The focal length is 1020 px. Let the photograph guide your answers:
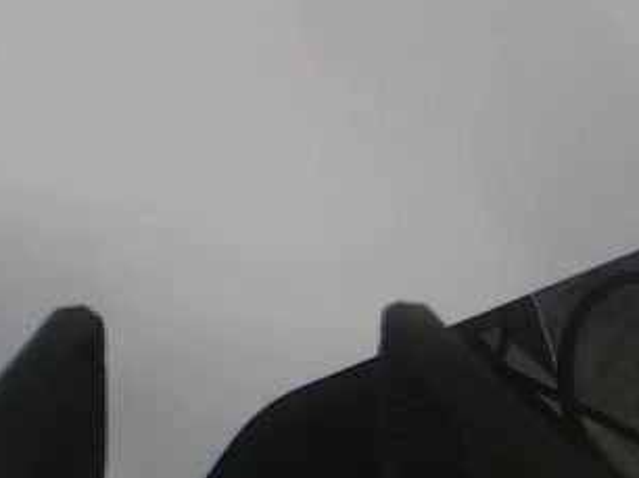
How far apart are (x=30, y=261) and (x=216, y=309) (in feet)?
0.196

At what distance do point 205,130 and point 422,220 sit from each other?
80 mm

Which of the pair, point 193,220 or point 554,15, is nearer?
point 193,220

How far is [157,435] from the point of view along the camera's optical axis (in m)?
0.321

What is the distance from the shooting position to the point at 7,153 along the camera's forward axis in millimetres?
300

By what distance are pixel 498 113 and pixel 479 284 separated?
0.191ft

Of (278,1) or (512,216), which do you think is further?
(512,216)

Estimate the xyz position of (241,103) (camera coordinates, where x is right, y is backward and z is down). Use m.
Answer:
(-0.025, -0.324, -0.043)

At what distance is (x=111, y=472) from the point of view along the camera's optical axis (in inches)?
12.49

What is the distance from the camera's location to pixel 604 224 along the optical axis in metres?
0.371

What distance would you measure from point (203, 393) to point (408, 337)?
22.2cm

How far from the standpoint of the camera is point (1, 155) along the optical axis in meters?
0.300

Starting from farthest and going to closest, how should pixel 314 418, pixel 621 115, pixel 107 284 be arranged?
pixel 621 115, pixel 314 418, pixel 107 284

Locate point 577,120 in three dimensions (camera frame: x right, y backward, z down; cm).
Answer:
(8.9, -36.5, -4.2)

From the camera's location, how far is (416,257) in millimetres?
347

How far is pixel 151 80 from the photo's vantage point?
314 mm

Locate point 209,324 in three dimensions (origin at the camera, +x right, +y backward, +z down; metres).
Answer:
(-0.034, -0.325, 0.027)

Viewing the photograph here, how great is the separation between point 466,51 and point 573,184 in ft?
0.197

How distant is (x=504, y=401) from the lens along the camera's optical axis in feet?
0.327

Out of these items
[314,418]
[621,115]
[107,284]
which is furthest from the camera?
[621,115]

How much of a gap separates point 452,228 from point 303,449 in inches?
3.42

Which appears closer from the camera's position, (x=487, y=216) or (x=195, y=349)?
(x=195, y=349)

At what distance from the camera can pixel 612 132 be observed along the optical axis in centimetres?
37.0
